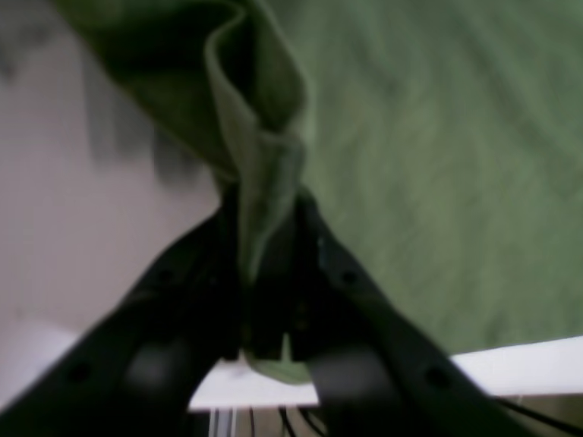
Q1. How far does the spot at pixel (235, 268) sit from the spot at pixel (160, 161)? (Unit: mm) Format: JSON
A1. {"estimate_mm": 48}

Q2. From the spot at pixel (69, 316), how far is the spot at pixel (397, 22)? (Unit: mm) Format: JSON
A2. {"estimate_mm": 153}

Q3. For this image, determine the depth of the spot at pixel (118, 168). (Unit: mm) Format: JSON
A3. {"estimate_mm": 119}

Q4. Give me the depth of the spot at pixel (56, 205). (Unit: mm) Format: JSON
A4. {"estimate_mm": 112}

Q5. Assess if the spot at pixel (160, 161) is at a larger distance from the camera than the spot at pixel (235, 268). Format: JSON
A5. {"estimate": true}

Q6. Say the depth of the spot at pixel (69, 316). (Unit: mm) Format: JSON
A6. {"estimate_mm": 111}

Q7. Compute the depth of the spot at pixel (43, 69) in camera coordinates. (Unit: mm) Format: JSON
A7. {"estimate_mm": 113}

